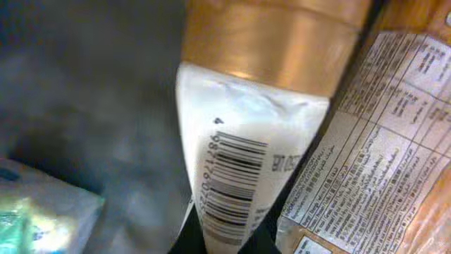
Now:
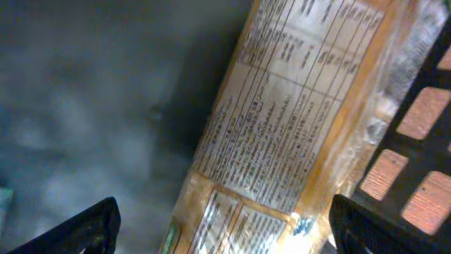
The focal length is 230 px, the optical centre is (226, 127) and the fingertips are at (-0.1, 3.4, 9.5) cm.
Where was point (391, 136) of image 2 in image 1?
out of view
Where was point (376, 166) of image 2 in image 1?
out of view
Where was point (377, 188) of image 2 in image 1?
out of view
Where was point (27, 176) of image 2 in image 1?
[117, 188]
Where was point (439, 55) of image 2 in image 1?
out of view
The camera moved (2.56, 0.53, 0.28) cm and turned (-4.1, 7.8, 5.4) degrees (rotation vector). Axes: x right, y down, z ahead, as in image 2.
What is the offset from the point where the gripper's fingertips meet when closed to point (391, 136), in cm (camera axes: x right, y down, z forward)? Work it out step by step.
Match in image 1: out of view, so can't triangulate
Estimated depth: about 11.5 cm
Right of the camera: about 8.4 cm
Down from the camera: about 0.4 cm
From the fingertips = (right, down, depth) - fingertips = (8.4, 0.4, 11.5) - (-0.1, 3.4, 9.5) = (8.5, -3.0, 2.0) cm
Would the fingertips close on that exact spot? no
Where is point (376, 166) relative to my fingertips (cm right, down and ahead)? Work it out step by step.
Match in image 1: out of view, so can't triangulate
Estimated depth: about 11.6 cm
Right of the camera = (x - centre x) * depth / focal length = (376 - 226) * 11.6 / 230 = 7.6 cm
Down from the camera = (y - centre y) * depth / focal length = (166 - 127) * 11.6 / 230 = 2.0 cm
From the fingertips = (right, down, depth) - fingertips = (7.6, 2.0, 11.6) - (-0.1, 3.4, 9.5) = (7.7, -1.4, 2.1) cm
Would the fingertips close on that exact spot? no
